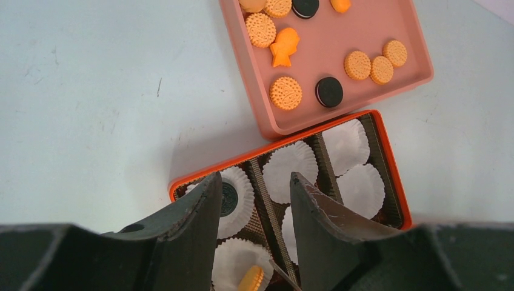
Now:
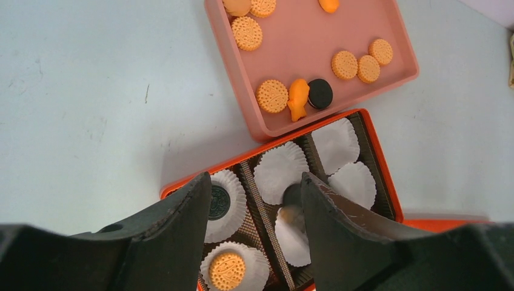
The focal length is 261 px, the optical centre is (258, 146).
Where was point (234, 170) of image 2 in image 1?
[243, 167]
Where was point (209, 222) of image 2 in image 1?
[220, 219]
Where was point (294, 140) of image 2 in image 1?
[304, 139]
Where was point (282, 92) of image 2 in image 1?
[296, 89]
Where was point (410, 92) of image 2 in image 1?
[422, 95]
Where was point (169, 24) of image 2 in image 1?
[183, 18]
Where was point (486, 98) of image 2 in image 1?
[501, 104]
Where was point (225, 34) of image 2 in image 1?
[238, 30]
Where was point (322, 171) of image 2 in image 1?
[331, 172]
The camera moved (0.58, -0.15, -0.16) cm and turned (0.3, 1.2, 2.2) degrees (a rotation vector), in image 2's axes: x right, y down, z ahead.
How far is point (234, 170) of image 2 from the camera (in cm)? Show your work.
Match in image 1: (243, 167)
Lens distortion: small
Corrected for the turn = (243, 167) rotated by (-0.3, -1.2, -2.2) degrees = (238, 169)
Shift in x = 238 − 234 = 4 px, too small to triangulate
Estimated depth ≈ 34.9 cm
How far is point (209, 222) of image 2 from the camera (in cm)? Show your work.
Match in image 1: (220, 219)
Lens distortion: small
Corrected for the turn = (220, 219) rotated by (-0.3, -1.2, -2.2) degrees = (217, 222)
Shift in x = 217 − 209 = 8 px, too small to triangulate
Estimated depth ≈ 34.0 cm
